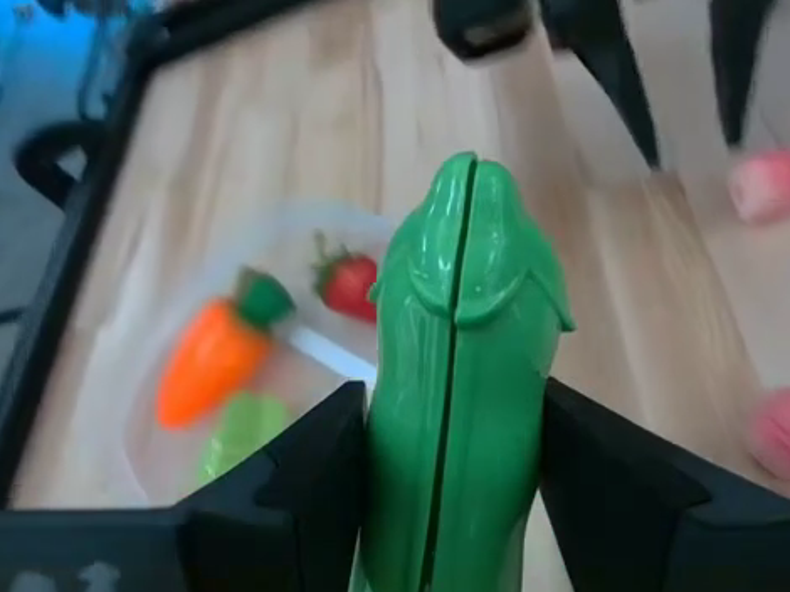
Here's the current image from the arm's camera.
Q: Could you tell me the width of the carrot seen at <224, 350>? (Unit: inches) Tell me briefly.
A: Measured across, the carrot seen at <224, 350> comes to 1.7 in.
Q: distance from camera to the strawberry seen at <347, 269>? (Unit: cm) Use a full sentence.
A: In camera coordinates, the strawberry seen at <347, 269> has a depth of 26.4 cm.
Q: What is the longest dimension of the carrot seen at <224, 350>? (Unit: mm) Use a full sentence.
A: Lengthwise, the carrot seen at <224, 350> comes in at around 94 mm.
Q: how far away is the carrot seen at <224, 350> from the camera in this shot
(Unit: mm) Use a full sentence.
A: The estimated depth of the carrot seen at <224, 350> from the camera is 267 mm.
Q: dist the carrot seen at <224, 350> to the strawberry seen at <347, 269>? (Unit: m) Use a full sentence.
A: A string stretched from the carrot seen at <224, 350> to the strawberry seen at <347, 269> would measure 0.072 m.
